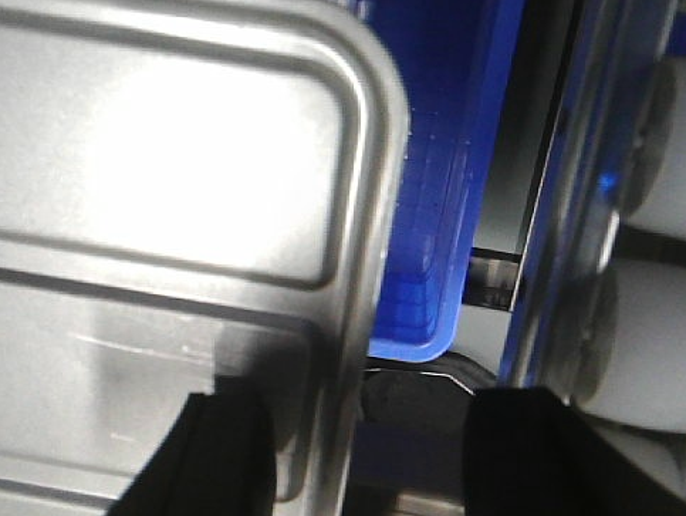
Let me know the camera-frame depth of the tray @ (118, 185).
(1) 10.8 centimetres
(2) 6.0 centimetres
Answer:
1
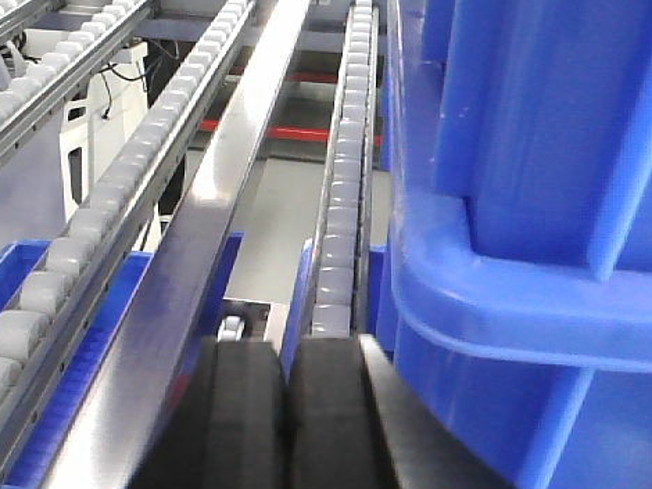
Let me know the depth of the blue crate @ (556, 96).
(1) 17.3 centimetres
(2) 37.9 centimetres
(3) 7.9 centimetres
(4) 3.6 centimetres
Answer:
1
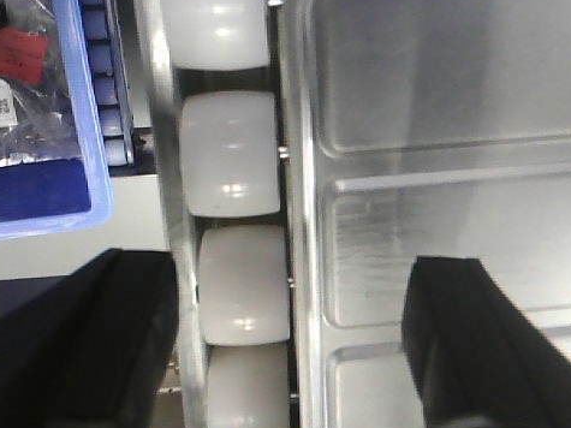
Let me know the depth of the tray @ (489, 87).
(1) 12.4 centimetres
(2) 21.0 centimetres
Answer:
1
